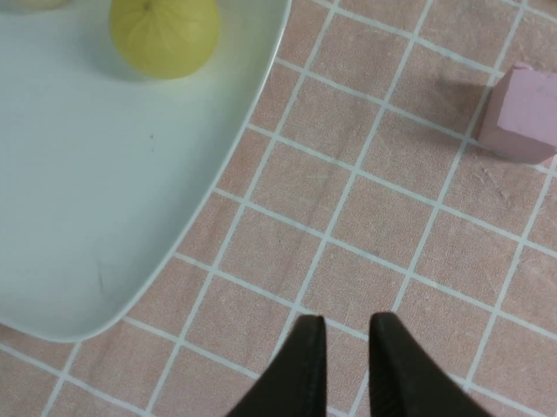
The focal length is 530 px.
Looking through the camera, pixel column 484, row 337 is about 10 in away.
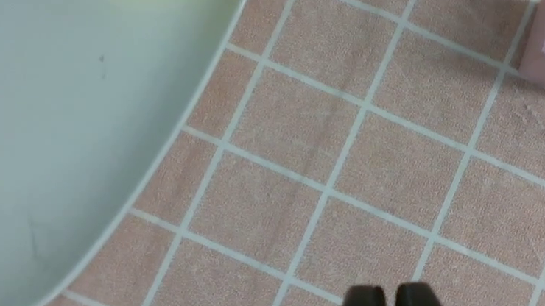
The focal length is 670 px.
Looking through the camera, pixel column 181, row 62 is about 11 in away.
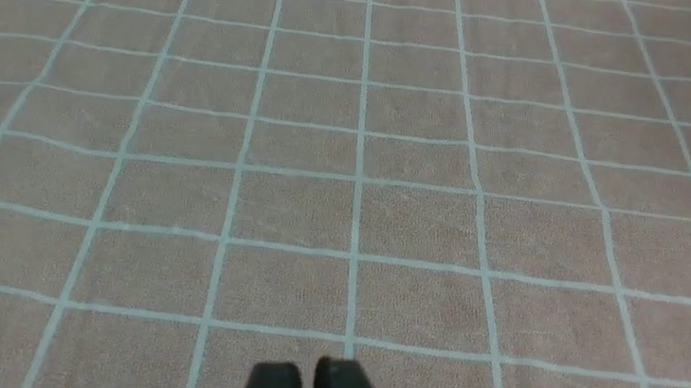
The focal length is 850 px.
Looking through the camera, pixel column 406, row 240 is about 12 in away.
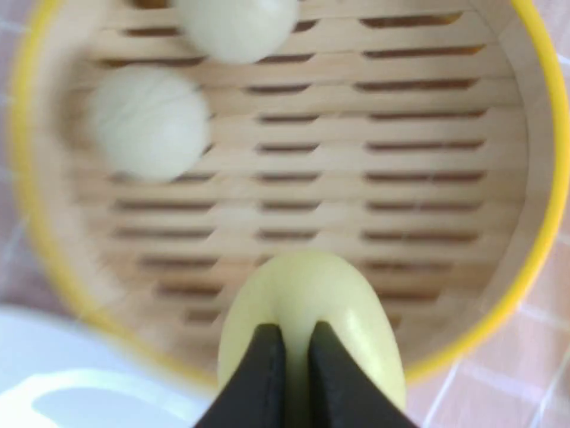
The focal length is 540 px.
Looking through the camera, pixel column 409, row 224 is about 10 in away.
